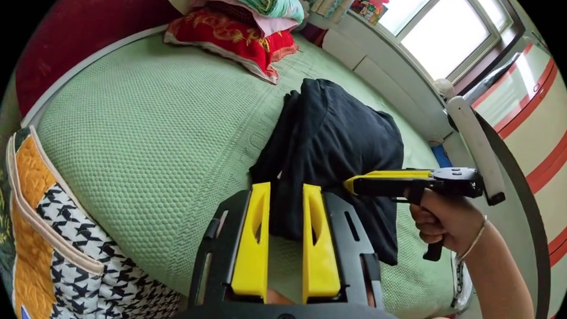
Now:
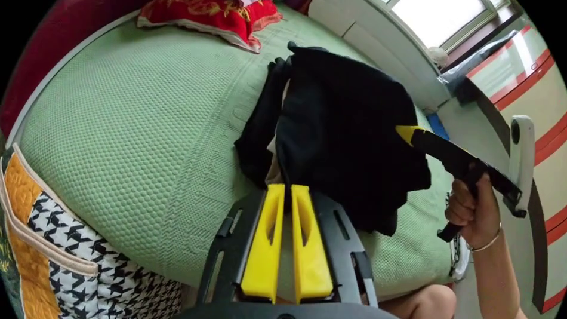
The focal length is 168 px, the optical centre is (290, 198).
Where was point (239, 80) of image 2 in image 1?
[256, 109]
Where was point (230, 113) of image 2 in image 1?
[247, 140]
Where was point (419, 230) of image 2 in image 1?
[420, 261]
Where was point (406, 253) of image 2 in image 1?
[407, 284]
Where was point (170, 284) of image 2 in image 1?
[170, 296]
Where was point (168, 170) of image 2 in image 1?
[186, 187]
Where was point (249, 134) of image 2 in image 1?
[263, 162]
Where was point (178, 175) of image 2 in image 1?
[196, 193]
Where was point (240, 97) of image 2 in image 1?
[257, 126]
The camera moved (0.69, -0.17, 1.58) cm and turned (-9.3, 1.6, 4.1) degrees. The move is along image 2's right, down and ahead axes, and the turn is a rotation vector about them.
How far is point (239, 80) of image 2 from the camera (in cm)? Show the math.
In image 1: (256, 109)
Lens distortion: too large to triangulate
Depth by eye ≈ 29.2 cm
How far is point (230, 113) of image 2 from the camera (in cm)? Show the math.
In image 1: (247, 140)
Lens distortion: too large to triangulate
Depth by eye ≈ 25.9 cm
